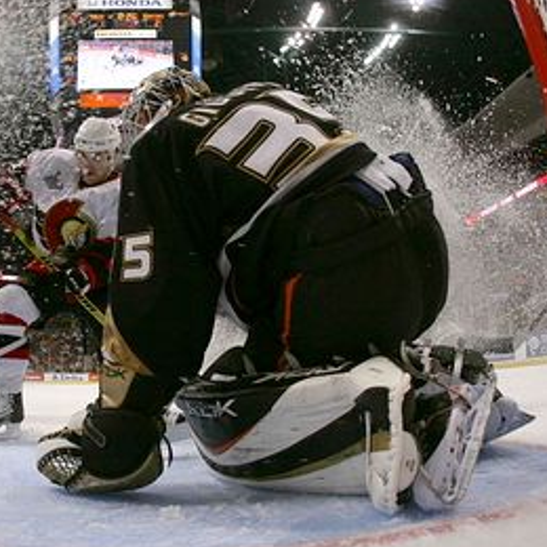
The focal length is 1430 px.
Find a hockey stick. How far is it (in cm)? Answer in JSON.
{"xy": [49, 264], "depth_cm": 498.6}
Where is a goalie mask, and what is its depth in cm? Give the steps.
Position in the image: (158, 99)
Edges: (120, 129), (194, 74)
Size in the image = √((194 - 120)² + (129 - 74)²) = 92 px
True size ≈ 23.1 cm
Distance from the camera = focal length × true size / size in the image = 1430 × 23.1 / 92 = 359.1 cm
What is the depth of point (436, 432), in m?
2.71
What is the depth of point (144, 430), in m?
3.09
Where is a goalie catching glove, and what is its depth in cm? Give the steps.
Position in the image: (104, 451)
Edges: (36, 461), (158, 442)
Size in the image = √((158 - 36)² + (461 - 442)²) = 123 px
True size ≈ 26.7 cm
Distance from the camera = focal length × true size / size in the image = 1430 × 26.7 / 123 = 310.4 cm
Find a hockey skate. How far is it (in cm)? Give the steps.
Position in the image: (449, 421)
Edges: (440, 510), (457, 350)
Size in the image = √((457 - 440)² + (510 - 350)²) = 161 px
True size ≈ 29.8 cm
Distance from the camera = focal length × true size / size in the image = 1430 × 29.8 / 161 = 264.7 cm
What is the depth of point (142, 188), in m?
3.09
